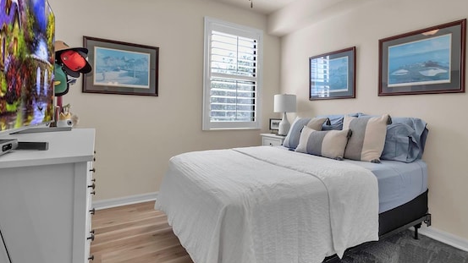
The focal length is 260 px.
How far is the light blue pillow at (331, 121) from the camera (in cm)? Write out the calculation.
Edge pixels: (322, 124), (342, 124)
Physical size ≈ 21.9 cm
Size in the image = 342 − 322 = 20 px
Depth = focal length × physical size / size in the image = 260 × 21.9 / 20 = 284.7 cm
